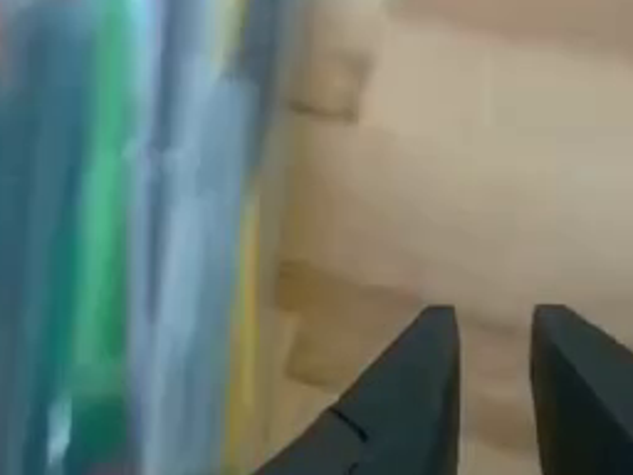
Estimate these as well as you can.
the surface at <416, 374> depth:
0.081 m.
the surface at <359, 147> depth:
0.174 m.
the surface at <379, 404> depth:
0.075 m.
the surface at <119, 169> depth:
0.201 m.
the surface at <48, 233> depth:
0.207 m.
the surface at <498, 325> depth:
0.154 m.
